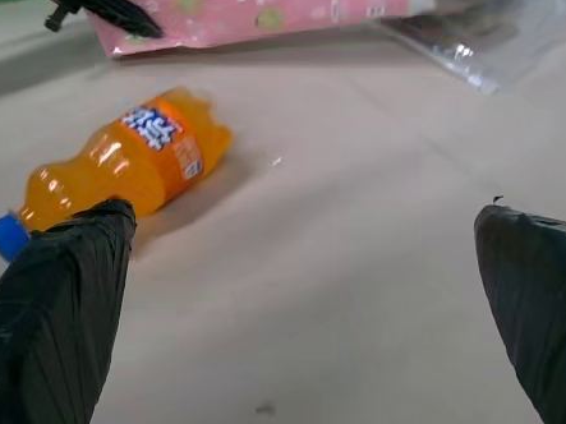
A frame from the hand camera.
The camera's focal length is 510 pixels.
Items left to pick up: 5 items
### Could you estimate how far pixel (271, 235) is from the camera? Answer in centimeters. A rough figure will do.
30 centimeters.

### Between the bottle at (124, 165) and pixel (253, 72), how far is it? Answer in centimeters. A rough figure will do.
19 centimeters.

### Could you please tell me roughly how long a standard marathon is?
A standard marathon is about 42.2 kilometres long.

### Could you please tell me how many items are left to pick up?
There are 5 items left to pick up.

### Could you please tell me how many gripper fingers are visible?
Two.

### Give me the range from the camera to pixel (253, 72). Answer in centimeters. A rough figure will do.
43 centimeters.

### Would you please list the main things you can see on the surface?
An orange soda bottle, a pink patterned package, clear plastic and a black object.

### Which one is farther, camera-wise: the bottle at (124, 165) or pixel (502, 215)?
The bottle at (124, 165).

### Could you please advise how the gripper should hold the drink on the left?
Gently around its middle, without squeezing hard.

